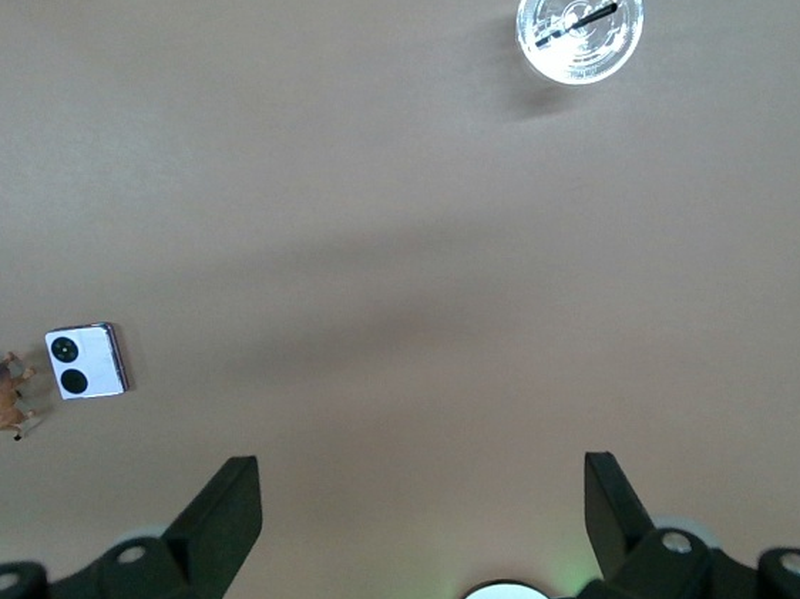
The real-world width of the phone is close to 8.1 centimetres.
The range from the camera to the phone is 63.3 centimetres.
